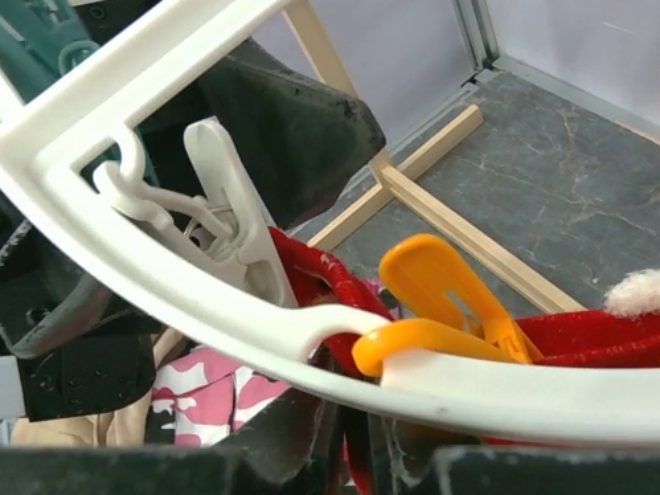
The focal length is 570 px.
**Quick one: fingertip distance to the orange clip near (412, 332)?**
The gap is 7 cm.

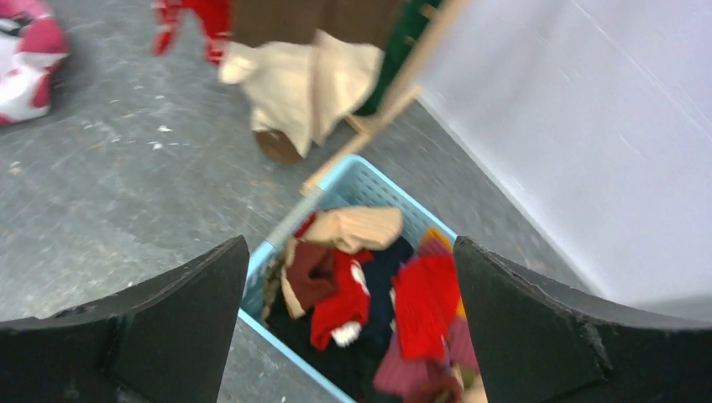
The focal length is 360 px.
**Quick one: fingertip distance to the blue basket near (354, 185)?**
The gap is 29 cm.

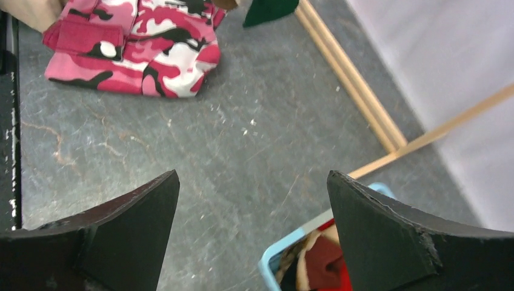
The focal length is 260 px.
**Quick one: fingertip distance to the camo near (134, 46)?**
The gap is 40 cm.

